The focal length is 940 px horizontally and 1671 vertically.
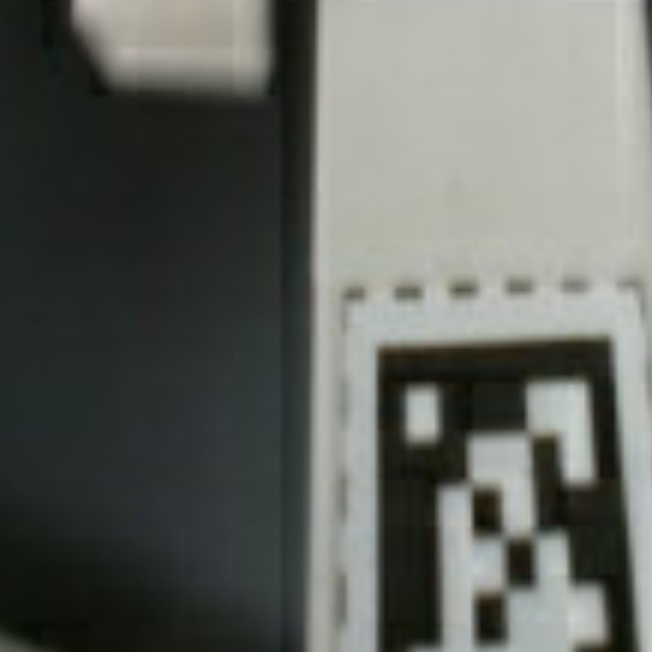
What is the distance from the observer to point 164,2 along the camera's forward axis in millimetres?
163

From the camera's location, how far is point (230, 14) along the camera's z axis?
163 millimetres

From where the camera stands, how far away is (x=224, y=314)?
19.1 centimetres

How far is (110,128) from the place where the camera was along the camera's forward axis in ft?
0.63

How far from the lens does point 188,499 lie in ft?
0.62

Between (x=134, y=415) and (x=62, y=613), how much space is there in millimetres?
25

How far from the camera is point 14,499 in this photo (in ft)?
0.62

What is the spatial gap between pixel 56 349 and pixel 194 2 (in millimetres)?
52

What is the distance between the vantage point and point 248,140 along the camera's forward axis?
0.19 metres

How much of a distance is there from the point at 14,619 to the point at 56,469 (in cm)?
1.8

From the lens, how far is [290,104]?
0.19 metres

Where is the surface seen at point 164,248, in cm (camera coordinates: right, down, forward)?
(-3.2, -0.9, 19.1)

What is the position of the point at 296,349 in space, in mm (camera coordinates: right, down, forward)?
(-6, 3, 191)

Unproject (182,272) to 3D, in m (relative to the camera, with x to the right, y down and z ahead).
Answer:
(-0.028, -0.006, 0.191)

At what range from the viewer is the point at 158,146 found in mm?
192
